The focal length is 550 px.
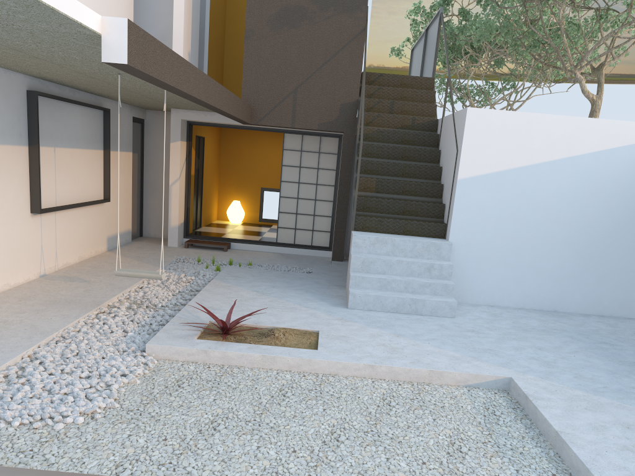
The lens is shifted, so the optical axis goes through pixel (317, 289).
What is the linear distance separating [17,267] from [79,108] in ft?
7.52

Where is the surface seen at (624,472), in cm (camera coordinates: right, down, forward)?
(167, 100, 299)

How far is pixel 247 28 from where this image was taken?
798 cm

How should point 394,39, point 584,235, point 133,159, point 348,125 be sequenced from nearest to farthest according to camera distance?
point 584,235 < point 348,125 < point 133,159 < point 394,39

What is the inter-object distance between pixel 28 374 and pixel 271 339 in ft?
6.03

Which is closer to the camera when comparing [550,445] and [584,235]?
[550,445]

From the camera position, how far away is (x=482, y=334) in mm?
5351

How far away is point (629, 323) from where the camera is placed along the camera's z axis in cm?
632

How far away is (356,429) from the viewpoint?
345 cm

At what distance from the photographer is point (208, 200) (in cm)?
1102

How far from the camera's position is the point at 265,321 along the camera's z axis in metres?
5.16

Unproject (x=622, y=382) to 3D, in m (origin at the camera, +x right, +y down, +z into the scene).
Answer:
(2.44, 0.74, 4.37)

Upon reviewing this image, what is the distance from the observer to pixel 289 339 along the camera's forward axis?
185 inches

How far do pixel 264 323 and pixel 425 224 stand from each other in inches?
102

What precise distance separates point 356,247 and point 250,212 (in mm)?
6133

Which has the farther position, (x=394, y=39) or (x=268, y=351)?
(x=394, y=39)

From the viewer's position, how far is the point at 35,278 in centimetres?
621

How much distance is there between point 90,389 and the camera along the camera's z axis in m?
3.62

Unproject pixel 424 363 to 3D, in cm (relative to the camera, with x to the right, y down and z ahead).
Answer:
(86, 60, 442)

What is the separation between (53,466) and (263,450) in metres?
1.09

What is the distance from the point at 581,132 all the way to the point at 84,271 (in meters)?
6.10

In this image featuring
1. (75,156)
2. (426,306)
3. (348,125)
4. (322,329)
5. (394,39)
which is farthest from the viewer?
(394,39)

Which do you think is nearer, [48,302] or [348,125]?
[48,302]
